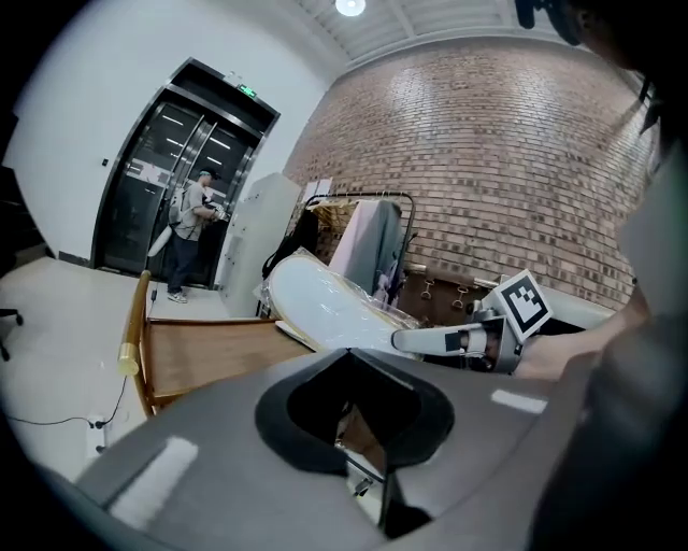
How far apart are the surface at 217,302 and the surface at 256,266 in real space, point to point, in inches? about 33.9in
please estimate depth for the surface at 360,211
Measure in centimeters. about 78.0cm
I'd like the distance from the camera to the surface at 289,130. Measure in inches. about 93.3in
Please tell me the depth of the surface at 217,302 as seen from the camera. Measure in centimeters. about 190.3cm
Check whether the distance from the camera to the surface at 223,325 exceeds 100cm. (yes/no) no
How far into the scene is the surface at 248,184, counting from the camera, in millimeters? about 2229mm
